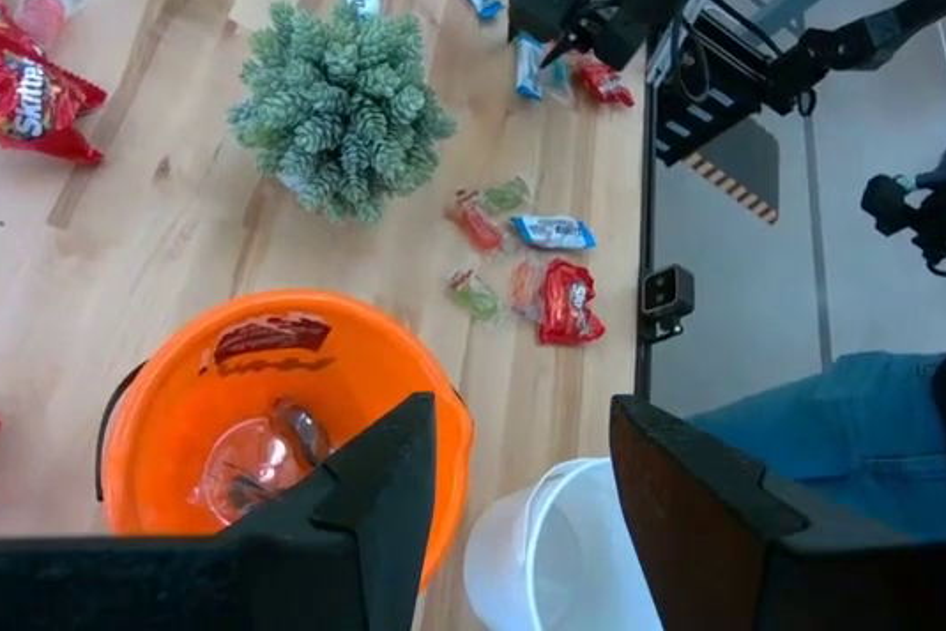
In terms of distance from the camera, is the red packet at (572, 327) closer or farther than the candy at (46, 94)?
farther
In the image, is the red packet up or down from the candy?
down
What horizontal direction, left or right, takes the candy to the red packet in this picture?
right
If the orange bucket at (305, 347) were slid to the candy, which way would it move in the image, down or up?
up
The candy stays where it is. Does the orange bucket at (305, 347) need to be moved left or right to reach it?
left
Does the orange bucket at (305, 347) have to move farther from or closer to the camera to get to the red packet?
farther
